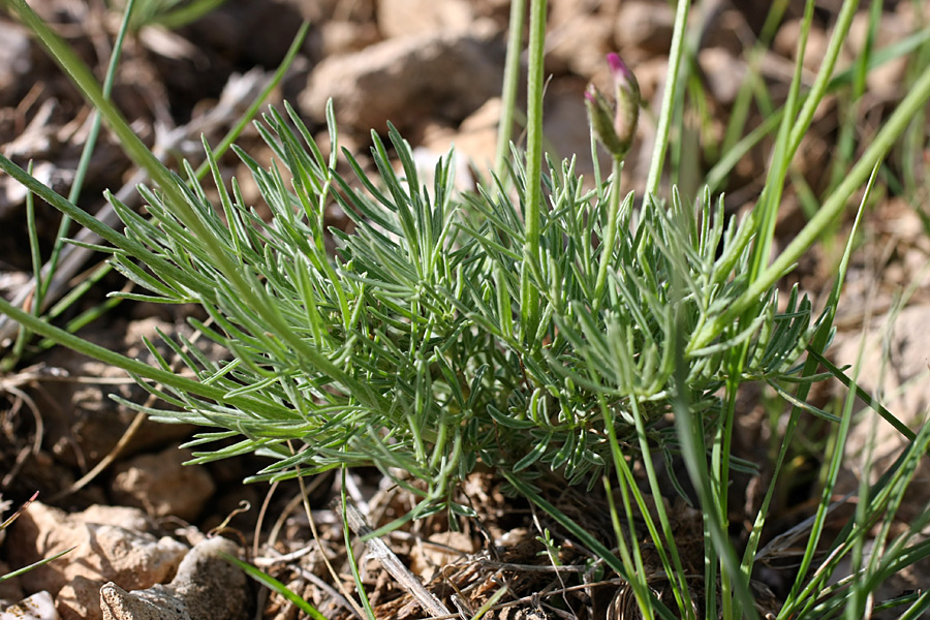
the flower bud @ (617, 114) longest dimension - 20 mm
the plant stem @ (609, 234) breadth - 3 mm
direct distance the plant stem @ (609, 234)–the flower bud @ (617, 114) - 26 mm
